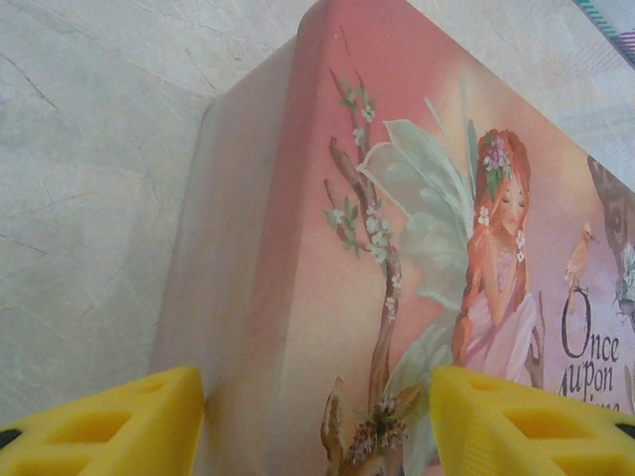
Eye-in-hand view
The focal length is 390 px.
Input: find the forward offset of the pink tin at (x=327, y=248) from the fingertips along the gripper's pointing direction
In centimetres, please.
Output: 0.6 centimetres
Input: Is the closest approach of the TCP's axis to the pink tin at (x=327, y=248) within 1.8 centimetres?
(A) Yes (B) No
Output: B
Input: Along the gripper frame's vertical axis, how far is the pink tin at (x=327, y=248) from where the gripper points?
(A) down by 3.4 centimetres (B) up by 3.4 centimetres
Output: B
